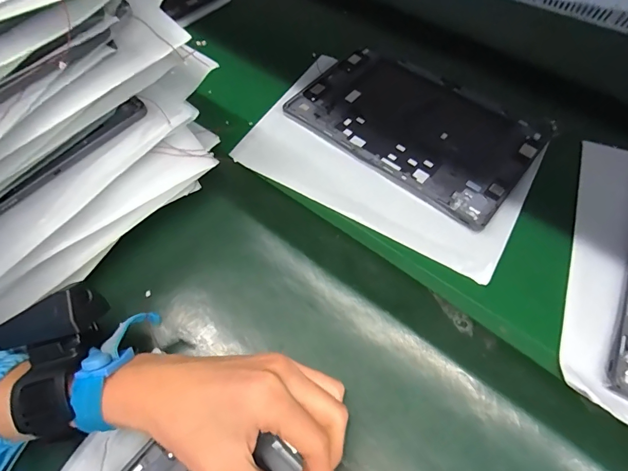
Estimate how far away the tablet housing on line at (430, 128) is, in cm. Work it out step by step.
Opposite edges: (324, 71), (513, 187)
Real size ~ 24.9 cm
Size in the image = sqrt((513 - 324)**2 + (187 - 71)**2) = 222 px
Focal length ~ 390 px
Distance = focal length * real size / size in the image = 390 * 24.9 / 222 = 43.7 cm
